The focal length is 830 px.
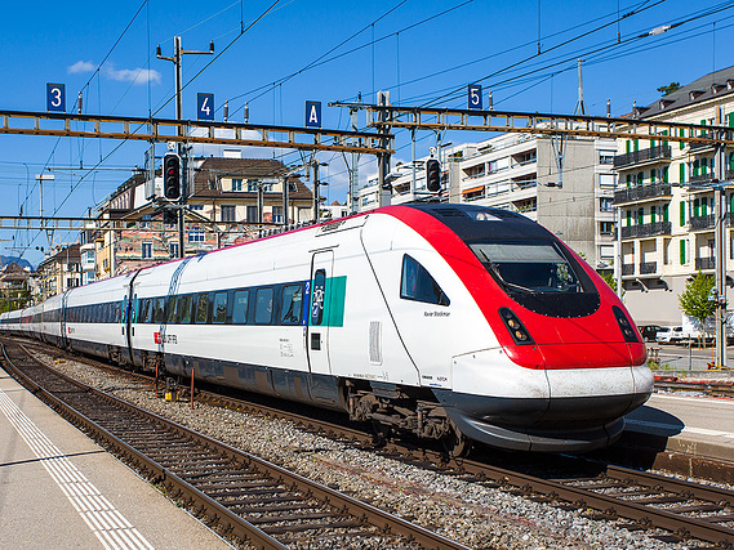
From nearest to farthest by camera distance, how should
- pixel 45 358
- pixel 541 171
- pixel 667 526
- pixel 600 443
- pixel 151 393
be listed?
1. pixel 667 526
2. pixel 600 443
3. pixel 151 393
4. pixel 45 358
5. pixel 541 171

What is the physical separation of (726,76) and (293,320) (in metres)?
52.9

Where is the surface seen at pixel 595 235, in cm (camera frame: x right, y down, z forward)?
(1975, -346, 7162)

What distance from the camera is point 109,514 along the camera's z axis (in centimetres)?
842

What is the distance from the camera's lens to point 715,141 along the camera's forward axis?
2738cm

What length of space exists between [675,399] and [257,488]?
9.34 meters

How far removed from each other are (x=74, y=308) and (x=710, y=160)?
41598 mm

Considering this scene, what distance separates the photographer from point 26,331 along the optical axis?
69.0 metres

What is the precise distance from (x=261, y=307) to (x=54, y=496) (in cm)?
631

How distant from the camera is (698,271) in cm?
5266

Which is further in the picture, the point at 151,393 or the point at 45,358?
the point at 45,358

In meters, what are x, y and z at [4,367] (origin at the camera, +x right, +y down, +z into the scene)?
(-14.60, 3.74, 33.74)

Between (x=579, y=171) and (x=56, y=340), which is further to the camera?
(x=579, y=171)

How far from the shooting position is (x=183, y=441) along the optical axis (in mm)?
13339

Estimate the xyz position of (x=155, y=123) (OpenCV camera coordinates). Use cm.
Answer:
(-533, -384, 2106)

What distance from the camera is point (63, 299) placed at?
1701 inches

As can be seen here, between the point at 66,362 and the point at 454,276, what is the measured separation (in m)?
30.9

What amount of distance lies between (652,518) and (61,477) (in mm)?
6990

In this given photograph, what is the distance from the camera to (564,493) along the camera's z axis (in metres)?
8.72

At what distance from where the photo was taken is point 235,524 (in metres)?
7.75

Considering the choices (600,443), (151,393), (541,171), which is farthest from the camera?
(541,171)

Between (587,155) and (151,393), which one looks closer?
(151,393)

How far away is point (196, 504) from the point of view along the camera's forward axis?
8.80 meters
